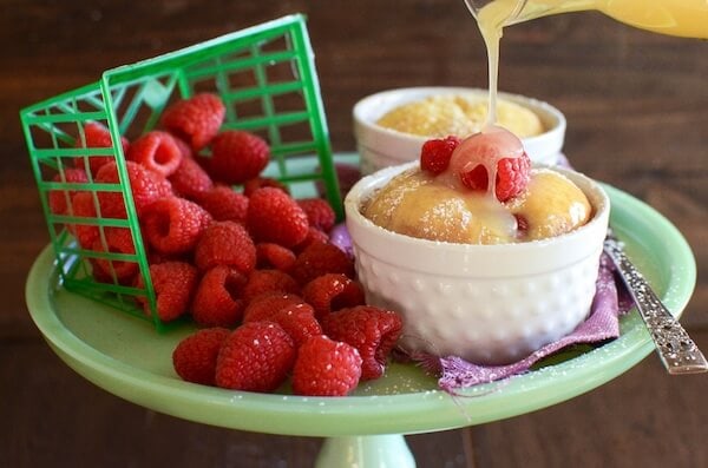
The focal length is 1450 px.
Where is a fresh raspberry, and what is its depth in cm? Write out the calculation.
Pixel: (255, 357)
Endpoints: (216, 378), (292, 338)
Size in the image = √((292 - 216)² + (378 - 338)²) = 86 px
Real size ≈ 2.7 cm
Distance from the camera = focal length × real size / size in the image = 1450 × 2.7 / 86 = 45.5 cm
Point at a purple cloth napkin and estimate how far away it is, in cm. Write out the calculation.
Pixel: (581, 335)
Endpoints: (408, 356), (618, 323)
Size in the image = √((618 - 408)² + (356 - 323)²) = 213 px
Real size ≈ 7.1 cm
Distance from the camera = focal length × real size / size in the image = 1450 × 7.1 / 213 = 48.3 cm
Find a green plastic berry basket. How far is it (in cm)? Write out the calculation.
Pixel: (136, 109)
Endpoints: (46, 217), (313, 57)
Size in the image = √((313 - 46)² + (217 - 57)²) = 311 px
Real size ≈ 13.1 cm
Distance from the camera = focal length × real size / size in the image = 1450 × 13.1 / 311 = 61.1 cm
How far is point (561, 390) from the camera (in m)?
0.456
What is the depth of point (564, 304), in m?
0.497
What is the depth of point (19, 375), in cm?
82.7
